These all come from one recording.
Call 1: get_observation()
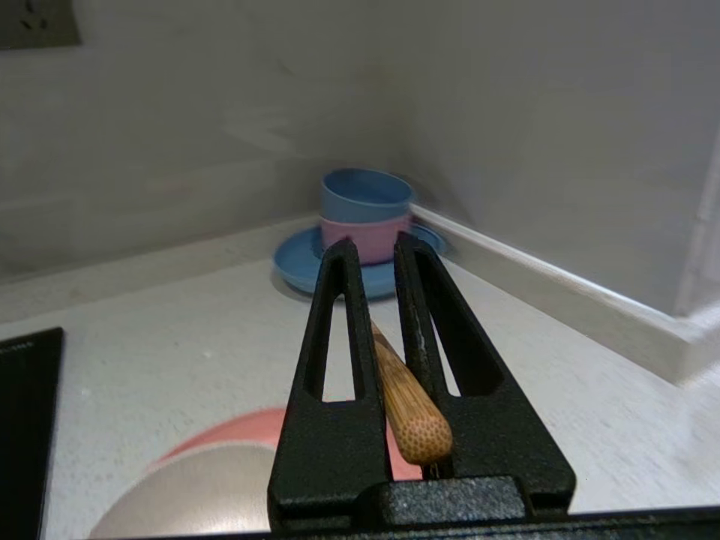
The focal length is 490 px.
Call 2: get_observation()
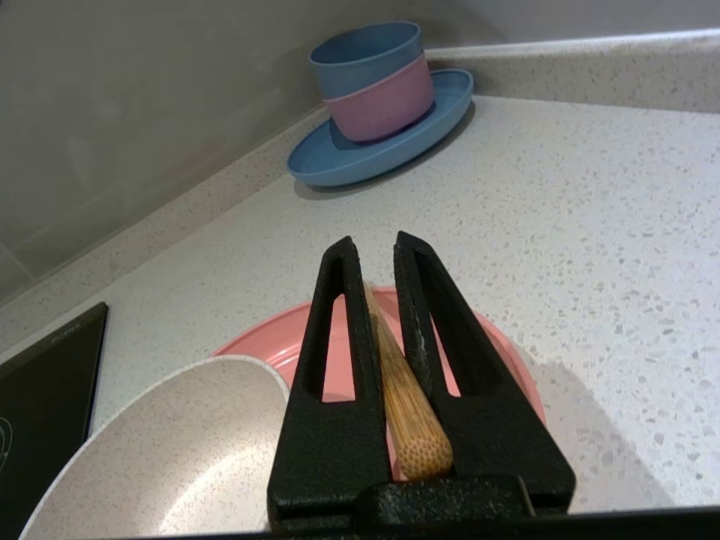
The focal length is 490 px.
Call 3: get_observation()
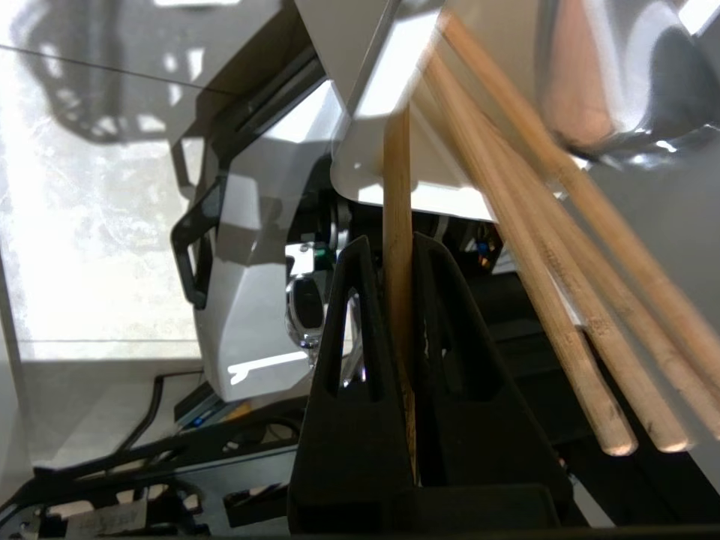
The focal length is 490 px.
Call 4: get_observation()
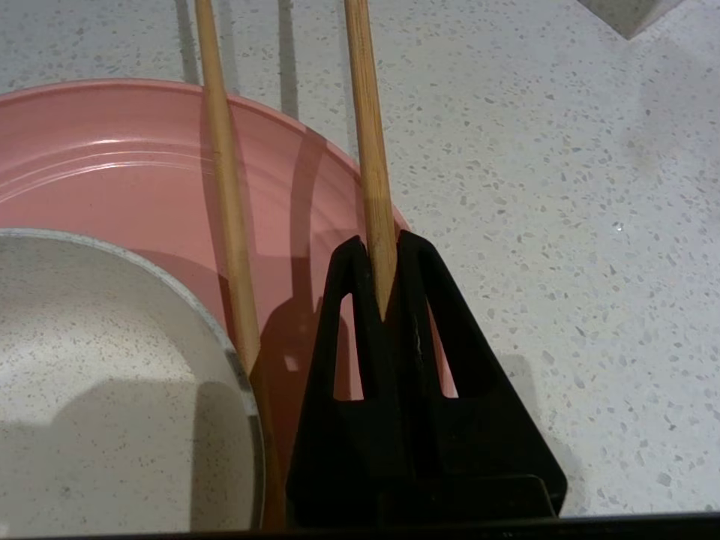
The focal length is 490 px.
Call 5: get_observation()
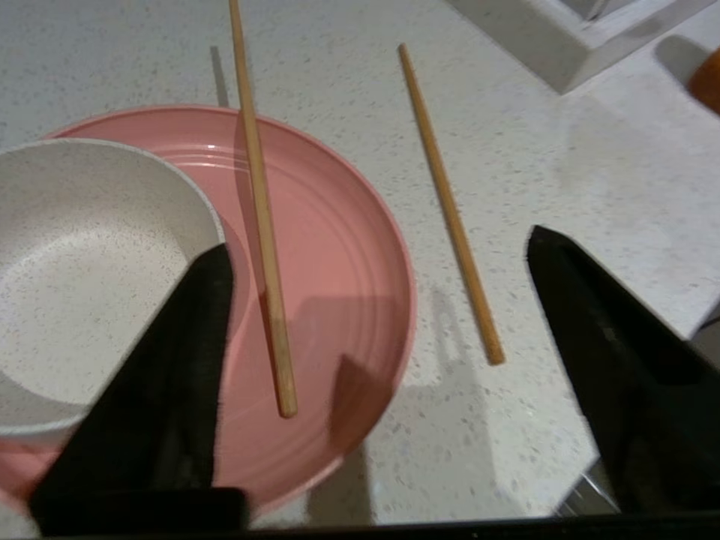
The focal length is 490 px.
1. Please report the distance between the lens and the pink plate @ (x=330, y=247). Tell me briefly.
Close to 23.2 centimetres.
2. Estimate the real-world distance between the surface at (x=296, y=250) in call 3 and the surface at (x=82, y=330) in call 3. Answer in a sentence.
I'd say 58.9 centimetres.
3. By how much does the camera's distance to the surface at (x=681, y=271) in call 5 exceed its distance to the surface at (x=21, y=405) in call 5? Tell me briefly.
Something like 11.0 centimetres.
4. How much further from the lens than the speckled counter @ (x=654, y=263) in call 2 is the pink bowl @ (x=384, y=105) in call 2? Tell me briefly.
Approximately 21.4 centimetres.
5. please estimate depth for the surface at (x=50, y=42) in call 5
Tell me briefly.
Depth: 28.8 centimetres.
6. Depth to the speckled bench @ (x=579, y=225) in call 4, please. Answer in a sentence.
Its depth is about 21.1 centimetres.
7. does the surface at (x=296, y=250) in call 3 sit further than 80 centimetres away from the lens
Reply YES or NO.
NO.
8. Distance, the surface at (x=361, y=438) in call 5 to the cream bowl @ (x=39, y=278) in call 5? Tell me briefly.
~15.2 centimetres
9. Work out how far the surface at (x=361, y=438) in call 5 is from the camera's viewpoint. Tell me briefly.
18.4 centimetres from the camera.
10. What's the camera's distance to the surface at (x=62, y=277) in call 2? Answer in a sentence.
That's 50.7 centimetres.
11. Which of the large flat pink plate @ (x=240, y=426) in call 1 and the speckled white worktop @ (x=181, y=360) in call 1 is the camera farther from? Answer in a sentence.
The speckled white worktop sits farther back.
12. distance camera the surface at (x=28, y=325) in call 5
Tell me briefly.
19.6 centimetres.
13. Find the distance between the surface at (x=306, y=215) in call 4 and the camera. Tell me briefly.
Close to 17.6 centimetres.
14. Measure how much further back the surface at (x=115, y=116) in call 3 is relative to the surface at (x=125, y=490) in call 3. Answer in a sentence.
I'd say 37.3 centimetres.
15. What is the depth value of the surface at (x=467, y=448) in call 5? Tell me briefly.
Maybe 21.2 centimetres.
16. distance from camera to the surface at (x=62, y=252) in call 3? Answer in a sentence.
It's 82.1 centimetres away.
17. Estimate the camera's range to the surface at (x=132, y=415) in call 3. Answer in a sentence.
It's about 121.6 centimetres away.
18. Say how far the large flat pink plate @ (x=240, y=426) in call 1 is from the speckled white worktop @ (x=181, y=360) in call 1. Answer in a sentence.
The distance is about 14.2 centimetres.
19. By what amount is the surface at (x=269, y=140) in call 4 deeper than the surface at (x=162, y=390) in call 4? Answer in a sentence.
My estimate is 2.7 centimetres.
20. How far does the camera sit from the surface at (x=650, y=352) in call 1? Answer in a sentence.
The depth is 36.9 centimetres.
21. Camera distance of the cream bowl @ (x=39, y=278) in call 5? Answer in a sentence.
The depth is 20.5 centimetres.
